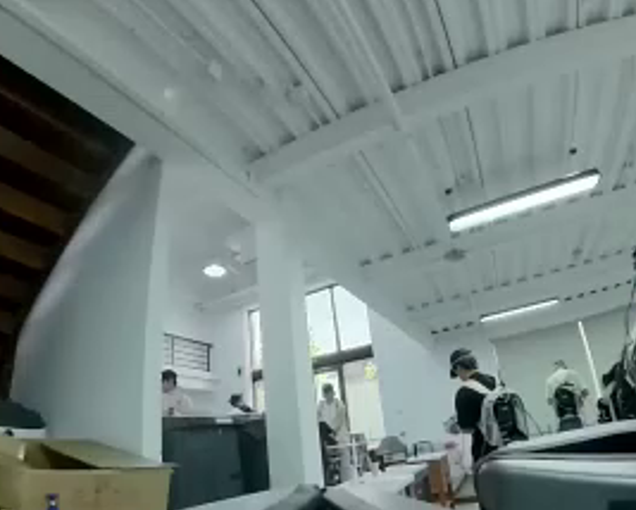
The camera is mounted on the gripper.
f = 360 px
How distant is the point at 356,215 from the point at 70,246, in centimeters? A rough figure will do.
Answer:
221 centimeters.
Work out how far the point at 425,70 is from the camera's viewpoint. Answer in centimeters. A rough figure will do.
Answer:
189 centimeters.
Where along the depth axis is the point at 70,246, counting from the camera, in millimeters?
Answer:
2231 millimeters.
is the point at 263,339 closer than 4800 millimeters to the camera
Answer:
Yes.
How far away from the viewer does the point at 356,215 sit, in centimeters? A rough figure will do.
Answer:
305 centimeters.
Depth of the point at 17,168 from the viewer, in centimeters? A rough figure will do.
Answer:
158 centimeters.
